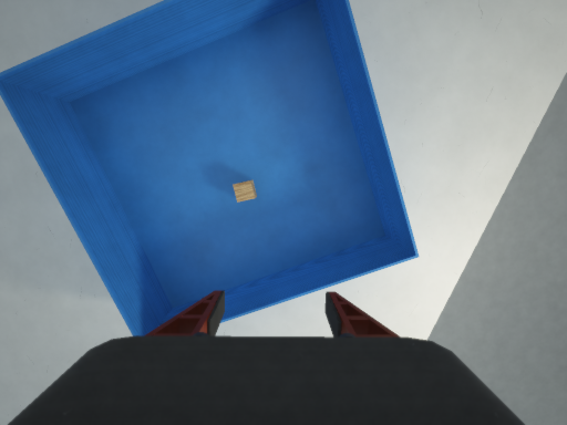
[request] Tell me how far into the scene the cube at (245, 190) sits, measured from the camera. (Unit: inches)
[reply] 11.0 inches
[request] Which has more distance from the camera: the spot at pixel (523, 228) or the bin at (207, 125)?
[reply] The spot at pixel (523, 228)
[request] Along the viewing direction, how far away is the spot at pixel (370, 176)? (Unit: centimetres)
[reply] 28.8 centimetres
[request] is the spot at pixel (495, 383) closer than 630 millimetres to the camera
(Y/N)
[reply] N
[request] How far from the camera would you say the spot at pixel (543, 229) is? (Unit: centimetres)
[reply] 121.2 centimetres
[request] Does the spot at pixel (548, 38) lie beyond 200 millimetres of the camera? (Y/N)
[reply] Y
